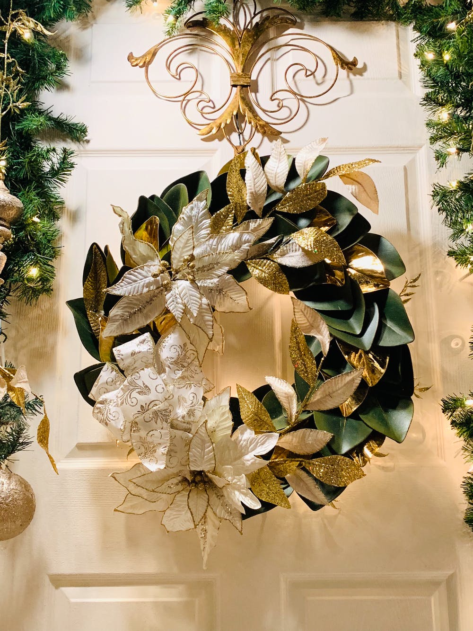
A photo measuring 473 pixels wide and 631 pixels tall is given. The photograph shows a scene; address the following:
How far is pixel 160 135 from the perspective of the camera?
0.94 metres

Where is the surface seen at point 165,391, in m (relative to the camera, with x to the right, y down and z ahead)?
(-0.10, 0.11, 0.69)

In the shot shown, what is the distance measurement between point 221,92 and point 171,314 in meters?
0.47

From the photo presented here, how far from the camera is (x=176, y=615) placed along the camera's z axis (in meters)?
0.82

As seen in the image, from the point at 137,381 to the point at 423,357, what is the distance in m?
0.52

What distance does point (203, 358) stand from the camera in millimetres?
768

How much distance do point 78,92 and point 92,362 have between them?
0.53m

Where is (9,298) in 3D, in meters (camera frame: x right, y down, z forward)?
(-0.42, -0.03, 0.91)

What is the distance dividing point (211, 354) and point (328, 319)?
24 cm

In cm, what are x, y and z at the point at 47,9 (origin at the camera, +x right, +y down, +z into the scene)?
(-35, -57, 90)

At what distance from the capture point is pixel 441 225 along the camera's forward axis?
92 centimetres

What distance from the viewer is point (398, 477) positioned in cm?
86

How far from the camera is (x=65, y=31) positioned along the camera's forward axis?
0.98m

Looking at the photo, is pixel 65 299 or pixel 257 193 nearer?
pixel 257 193

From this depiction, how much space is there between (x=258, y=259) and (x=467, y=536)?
23.7 inches

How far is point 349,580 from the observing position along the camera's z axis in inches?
32.5

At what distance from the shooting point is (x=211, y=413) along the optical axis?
690mm

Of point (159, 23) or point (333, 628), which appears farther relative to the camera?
point (159, 23)

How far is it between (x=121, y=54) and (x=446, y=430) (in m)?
0.95

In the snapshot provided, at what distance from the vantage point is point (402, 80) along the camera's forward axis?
962 mm
